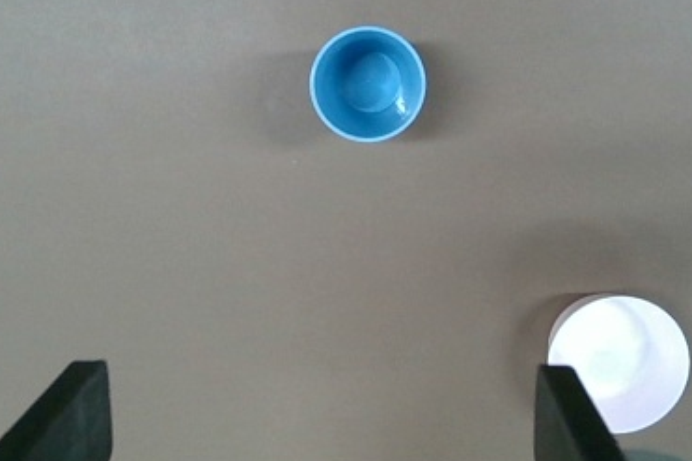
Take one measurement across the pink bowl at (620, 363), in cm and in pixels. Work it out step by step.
Real size ≈ 12.4 cm
Edges: (574, 302), (673, 407)
Apparent size = √((673 - 574)² + (407 - 302)²) = 144 px
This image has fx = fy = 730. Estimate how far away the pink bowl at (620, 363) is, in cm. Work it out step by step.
Distance = focal length × real size / apparent size = 730 × 12.4 / 144 = 62.9 cm
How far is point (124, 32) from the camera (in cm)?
61.7
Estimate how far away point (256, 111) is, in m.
0.62
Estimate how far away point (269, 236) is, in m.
0.63
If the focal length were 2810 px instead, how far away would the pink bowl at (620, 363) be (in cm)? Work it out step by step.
Distance = focal length × real size / apparent size = 2810 × 12.4 / 144 = 242.0 cm
